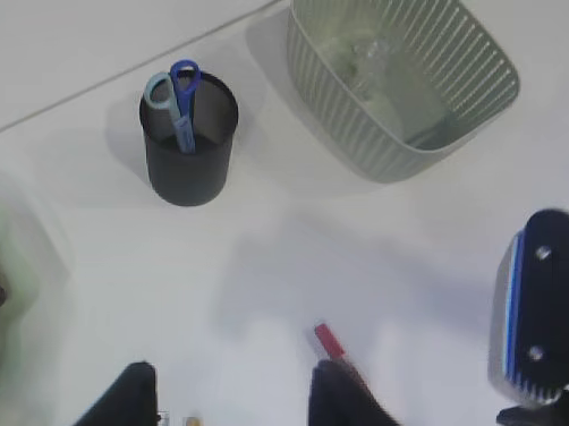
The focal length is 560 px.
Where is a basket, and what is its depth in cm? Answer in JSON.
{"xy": [473, 108], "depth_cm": 56.2}
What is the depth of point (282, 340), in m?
0.51
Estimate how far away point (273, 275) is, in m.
0.53
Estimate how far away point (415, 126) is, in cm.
58.7
